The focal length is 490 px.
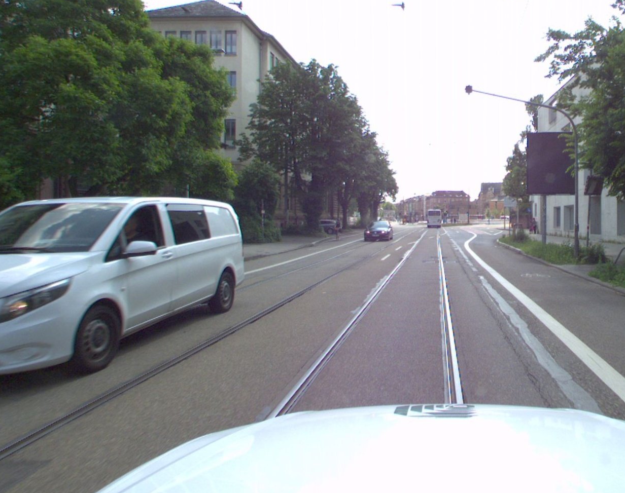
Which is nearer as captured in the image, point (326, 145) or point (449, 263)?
point (449, 263)

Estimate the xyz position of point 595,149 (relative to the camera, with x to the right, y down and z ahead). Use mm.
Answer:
(9993, -3381, 15579)

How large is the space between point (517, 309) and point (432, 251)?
1551 centimetres

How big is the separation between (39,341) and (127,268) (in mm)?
1046

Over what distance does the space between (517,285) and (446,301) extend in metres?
2.89

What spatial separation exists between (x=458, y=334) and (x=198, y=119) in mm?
16151

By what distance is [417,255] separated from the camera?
20812 mm

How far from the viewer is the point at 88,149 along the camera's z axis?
589 inches

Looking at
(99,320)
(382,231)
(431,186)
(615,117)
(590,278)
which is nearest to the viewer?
(99,320)

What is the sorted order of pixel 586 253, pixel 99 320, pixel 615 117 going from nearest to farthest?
pixel 99 320, pixel 615 117, pixel 586 253

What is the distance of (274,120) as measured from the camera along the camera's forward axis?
142 ft

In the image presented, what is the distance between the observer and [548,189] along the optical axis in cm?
2239

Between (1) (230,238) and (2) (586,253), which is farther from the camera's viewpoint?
(2) (586,253)

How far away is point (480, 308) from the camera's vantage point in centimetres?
804

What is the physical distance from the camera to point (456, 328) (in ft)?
22.4

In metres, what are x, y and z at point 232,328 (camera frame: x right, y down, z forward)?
(-1.05, 1.15, 7.63)

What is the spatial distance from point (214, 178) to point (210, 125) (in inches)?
90.3

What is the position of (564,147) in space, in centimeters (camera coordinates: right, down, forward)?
(1237, -481, 2194)

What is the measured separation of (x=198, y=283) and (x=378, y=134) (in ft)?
179

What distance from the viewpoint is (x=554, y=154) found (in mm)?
22171

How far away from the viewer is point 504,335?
6.10 m

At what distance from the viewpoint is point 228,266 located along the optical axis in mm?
8832

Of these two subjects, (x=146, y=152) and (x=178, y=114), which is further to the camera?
(x=178, y=114)
